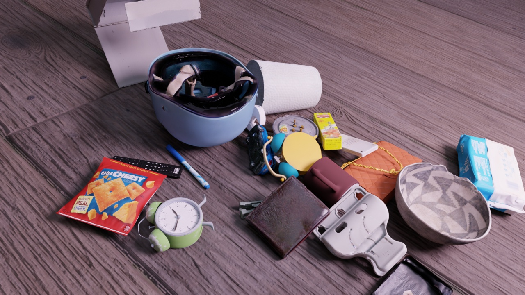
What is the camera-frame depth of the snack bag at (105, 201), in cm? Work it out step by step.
Opposite edges: (56, 212), (165, 176)
Actual size across the view ≈ 20.4 cm
Apparent size = √((165 - 56)² + (212 - 176)²) = 115 px
Focal length ≈ 380 px
Depth = focal length · actual size / apparent size = 380 · 20.4 / 115 = 67.4 cm
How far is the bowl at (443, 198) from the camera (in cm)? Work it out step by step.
Opposite edges: (395, 202), (487, 202)
Actual size across the view ≈ 17.5 cm
Apparent size = 487 - 395 = 92 px
Depth = focal length · actual size / apparent size = 380 · 17.5 / 92 = 72.3 cm
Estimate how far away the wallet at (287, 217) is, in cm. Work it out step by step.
Opposite edges: (263, 238), (312, 193)
Actual size across the view ≈ 11.9 cm
Apparent size = √((312 - 263)² + (238 - 193)²) = 67 px
Depth = focal length · actual size / apparent size = 380 · 11.9 / 67 = 67.5 cm
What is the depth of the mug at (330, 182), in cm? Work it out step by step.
Opposite edges: (312, 165), (343, 194)
Actual size across the view ≈ 8.3 cm
Apparent size = √((343 - 312)² + (194 - 165)²) = 42 px
Depth = focal length · actual size / apparent size = 380 · 8.3 / 42 = 75.1 cm
